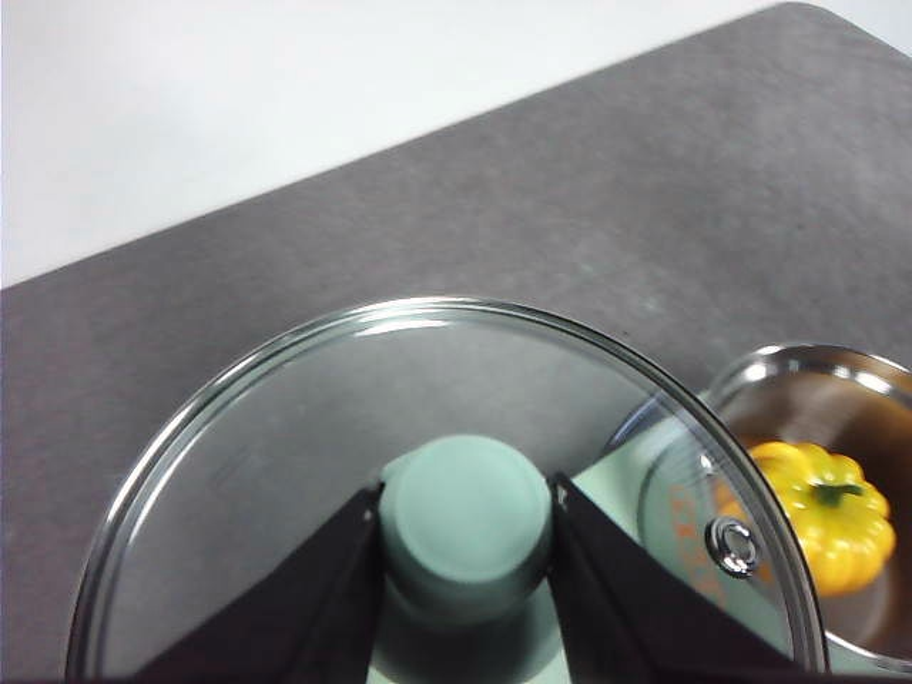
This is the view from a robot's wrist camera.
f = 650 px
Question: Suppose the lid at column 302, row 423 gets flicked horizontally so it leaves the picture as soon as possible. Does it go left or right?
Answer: Left.

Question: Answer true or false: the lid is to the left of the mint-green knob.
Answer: True.

